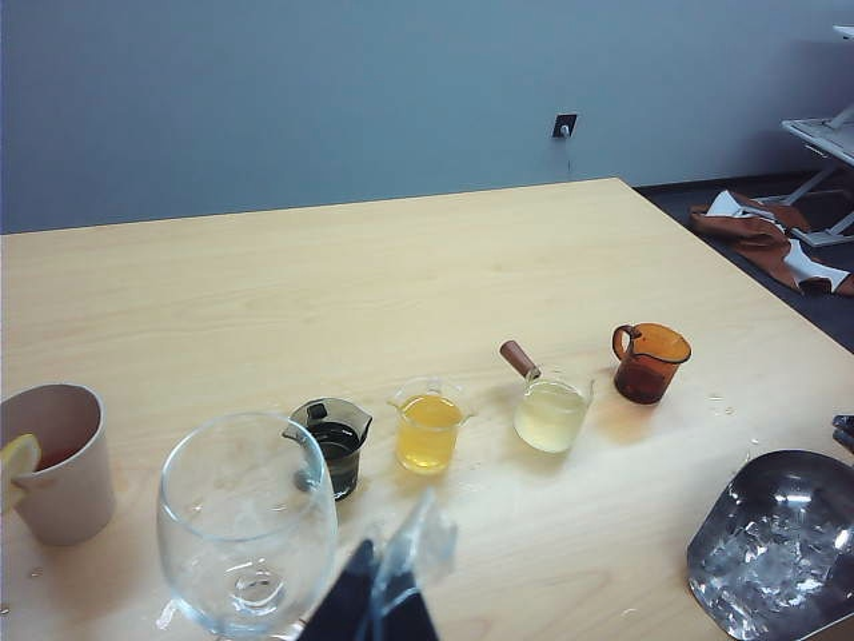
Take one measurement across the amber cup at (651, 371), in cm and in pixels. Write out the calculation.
Physical size ≈ 8.0 cm
Endpoints: (651, 323), (651, 403)
Size in the image = 403 − 323 = 80 px
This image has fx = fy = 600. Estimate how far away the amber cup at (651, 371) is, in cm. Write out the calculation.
Distance from the camera = focal length × physical size ÷ size in the image = 600 × 8.0 ÷ 80 = 60.0 cm
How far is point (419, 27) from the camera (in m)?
1.804
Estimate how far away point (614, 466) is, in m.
0.539
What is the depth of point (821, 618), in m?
0.434
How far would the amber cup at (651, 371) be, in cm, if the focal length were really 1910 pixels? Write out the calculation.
Distance from the camera = focal length × physical size ÷ size in the image = 1910 × 8.0 ÷ 80 = 191.0 cm
